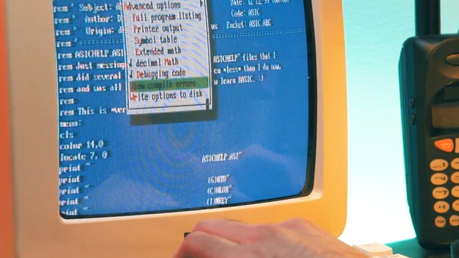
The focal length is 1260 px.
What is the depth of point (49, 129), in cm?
85.6
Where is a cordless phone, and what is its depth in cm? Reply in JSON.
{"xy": [448, 128], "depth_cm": 108.2}
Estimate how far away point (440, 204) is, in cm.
107.6
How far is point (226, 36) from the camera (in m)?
0.91
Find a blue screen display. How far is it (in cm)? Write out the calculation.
Location: (183, 84)
Edge pixels: (61, 155), (308, 10)
Apparent size = sqrt((308 - 61)^2 + (155 - 10)^2) = 286 px
True size: about 20.4 cm
Distance from the camera = focal length * true size / apparent size = 1260 * 20.4 / 286 = 89.9 cm
